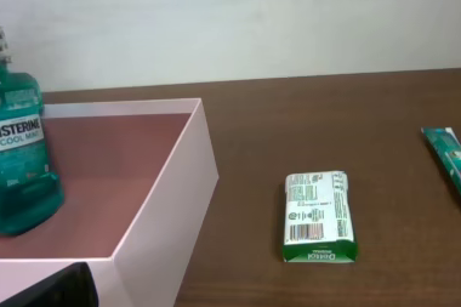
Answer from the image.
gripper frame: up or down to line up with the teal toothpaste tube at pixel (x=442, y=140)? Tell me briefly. It's down.
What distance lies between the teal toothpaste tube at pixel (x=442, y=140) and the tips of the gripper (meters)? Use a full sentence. The straight-line distance between the gripper tips and the teal toothpaste tube at pixel (x=442, y=140) is 0.358m.
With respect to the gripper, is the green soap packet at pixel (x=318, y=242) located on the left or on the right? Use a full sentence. The green soap packet at pixel (x=318, y=242) is positioned to the gripper's right.
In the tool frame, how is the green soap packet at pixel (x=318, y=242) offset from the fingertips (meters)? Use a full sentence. The gripper should go 0.024m to the right, 0.119m down and 0.161m forward.
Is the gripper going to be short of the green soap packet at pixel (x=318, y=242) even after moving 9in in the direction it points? no
